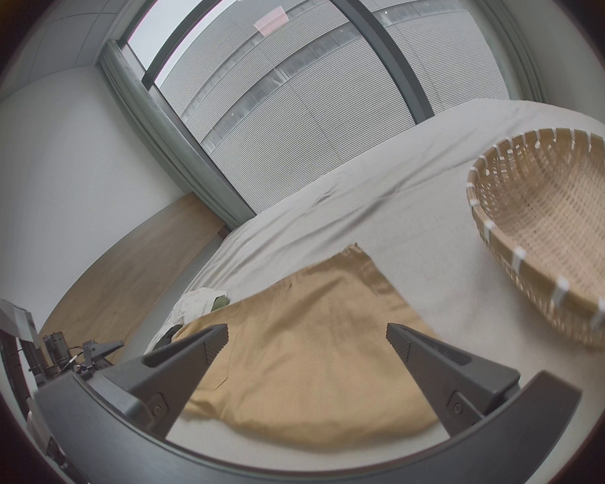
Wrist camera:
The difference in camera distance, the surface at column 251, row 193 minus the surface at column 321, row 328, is 106 cm.
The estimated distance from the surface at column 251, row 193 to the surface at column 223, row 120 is 58 cm.
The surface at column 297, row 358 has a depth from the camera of 18 cm.
